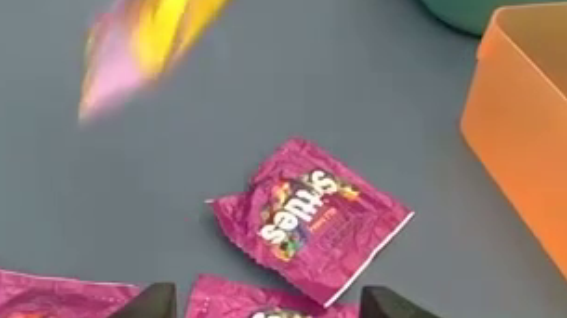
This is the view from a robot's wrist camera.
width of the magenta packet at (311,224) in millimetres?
Approximately 66 mm.
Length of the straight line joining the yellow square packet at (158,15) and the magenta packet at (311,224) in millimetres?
Approximately 134 mm.
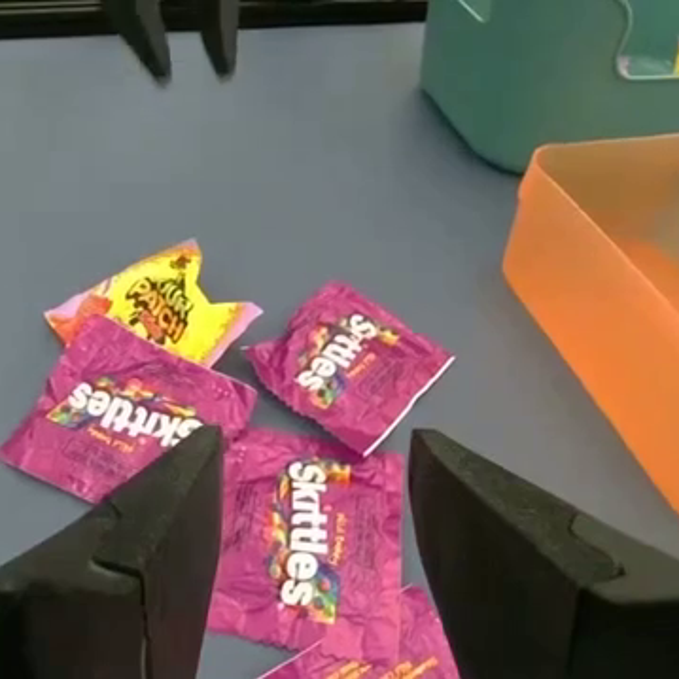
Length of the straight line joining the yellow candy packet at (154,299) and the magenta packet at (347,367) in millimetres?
Approximately 91 mm.
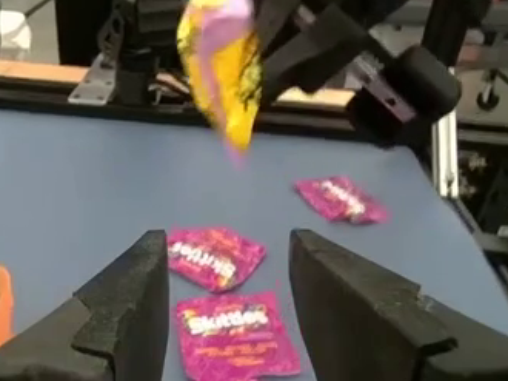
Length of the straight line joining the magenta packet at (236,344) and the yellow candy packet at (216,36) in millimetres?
Approximately 229 mm.
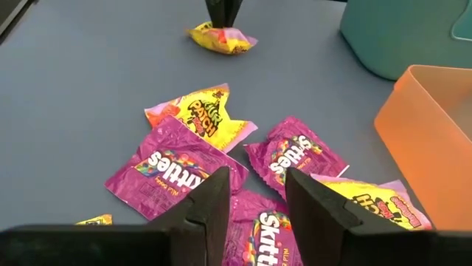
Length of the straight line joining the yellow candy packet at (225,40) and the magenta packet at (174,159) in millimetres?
Approximately 157 mm.
